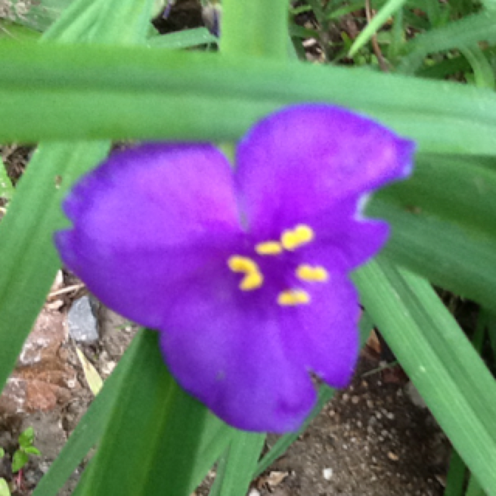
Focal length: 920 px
In terms of distance to the camera, between the flower petal located at [259, 349] and the gray stone located at [82, 320] the larger belongs to the gray stone.
In terms of distance to the camera, between the purple flower located at [242, 255] and the small green seedling located at [24, 450] the larger belongs to the small green seedling.
To grasp the flower petal located at [259, 349], the gripper must open about 23 mm.
